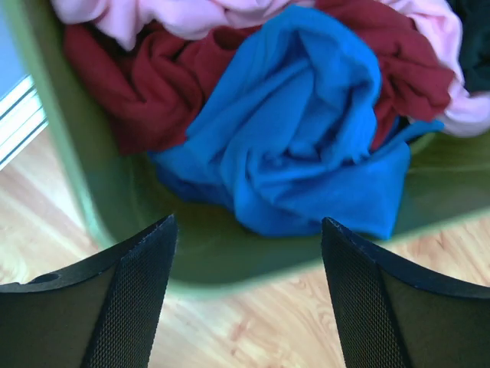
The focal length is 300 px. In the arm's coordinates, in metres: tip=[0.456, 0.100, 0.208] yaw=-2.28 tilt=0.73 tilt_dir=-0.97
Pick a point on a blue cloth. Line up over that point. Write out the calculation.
Blue cloth: at (276, 149)
Going straight down, the gripper lands at: (222, 194)
Gap right in the image ≈ 0.029 m
Gap up in the image ≈ 0.037 m
Image right, in the arm's axes = (cos(yaw), sin(yaw)) = (cos(-2.28), sin(-2.28)) = (-0.651, -0.759)
Image up, in the arm's axes = (-sin(yaw), cos(yaw)) = (0.759, -0.651)
Move = gap right × image right + gap up × image up = 0.029 × (-0.651, -0.759) + 0.037 × (0.759, -0.651) = (0.009, -0.046) m
Goal = tip + move = (0.456, 0.100) + (0.009, -0.046) = (0.465, 0.054) m
Length of the move = √(0.009² + (-0.046)²) = 0.047 m
Lined up to begin with (within 0.02 m)? 0.047 ≥ 0.02, so no
